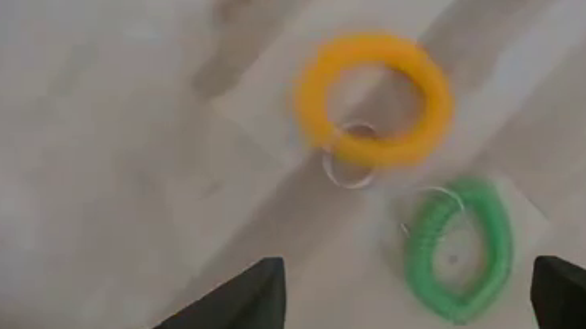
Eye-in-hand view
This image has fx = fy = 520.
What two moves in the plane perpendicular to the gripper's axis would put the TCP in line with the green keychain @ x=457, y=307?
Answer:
right 0.032 m / down 0.067 m
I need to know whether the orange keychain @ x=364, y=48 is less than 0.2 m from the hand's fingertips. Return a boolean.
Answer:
true
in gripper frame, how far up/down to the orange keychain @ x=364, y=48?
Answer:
up 0.038 m
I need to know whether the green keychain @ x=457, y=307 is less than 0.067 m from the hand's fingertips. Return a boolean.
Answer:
false
